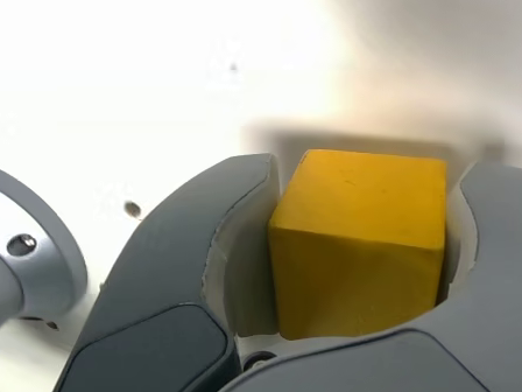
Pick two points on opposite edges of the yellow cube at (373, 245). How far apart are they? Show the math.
Physical span ≈ 3.9 cm
Edges: (269, 245), (444, 245)
Apparent span = 444 − 269 = 175 px
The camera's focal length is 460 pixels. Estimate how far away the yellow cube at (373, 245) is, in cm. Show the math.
Depth = focal length × physical span ÷ apparent span = 460 × 3.9 ÷ 175 = 10.3 cm
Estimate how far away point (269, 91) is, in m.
0.155
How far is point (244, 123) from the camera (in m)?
0.165
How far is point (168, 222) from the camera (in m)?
0.095
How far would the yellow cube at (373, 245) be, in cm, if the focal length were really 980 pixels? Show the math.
Depth = focal length × physical span ÷ apparent span = 980 × 3.9 ÷ 175 = 21.8 cm
